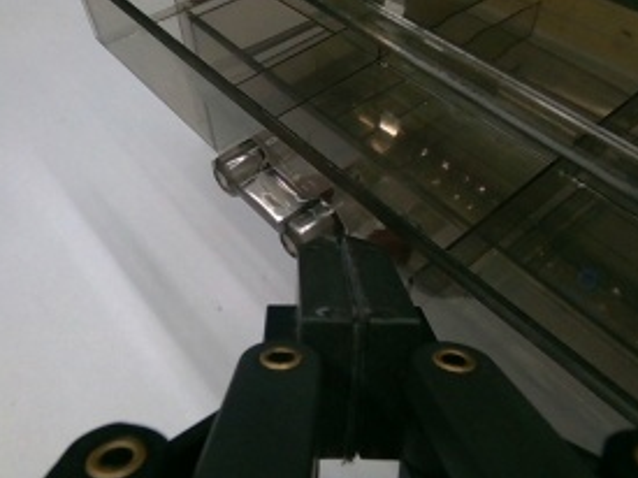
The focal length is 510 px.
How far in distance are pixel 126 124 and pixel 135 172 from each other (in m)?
0.038

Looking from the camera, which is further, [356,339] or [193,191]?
[193,191]

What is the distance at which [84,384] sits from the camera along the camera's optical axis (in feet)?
0.577

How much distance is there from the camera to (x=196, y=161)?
0.240 m

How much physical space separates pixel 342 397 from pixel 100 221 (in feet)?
0.583

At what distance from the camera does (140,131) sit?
0.255 m

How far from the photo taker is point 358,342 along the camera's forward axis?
0.245 ft

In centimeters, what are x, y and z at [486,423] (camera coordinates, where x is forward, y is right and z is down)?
(5.8, 1.9, 2.1)

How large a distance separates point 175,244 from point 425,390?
0.165 metres

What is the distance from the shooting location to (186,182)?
0.763ft

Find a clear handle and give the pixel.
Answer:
(274,189)

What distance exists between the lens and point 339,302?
79 mm

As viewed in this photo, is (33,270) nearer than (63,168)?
Yes

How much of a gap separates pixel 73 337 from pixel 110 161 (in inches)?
3.72

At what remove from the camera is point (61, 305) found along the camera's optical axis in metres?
0.195

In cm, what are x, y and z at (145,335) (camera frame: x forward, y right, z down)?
(18.7, -6.6, 3.6)

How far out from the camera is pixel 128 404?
0.171 meters

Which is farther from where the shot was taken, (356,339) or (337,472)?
(337,472)
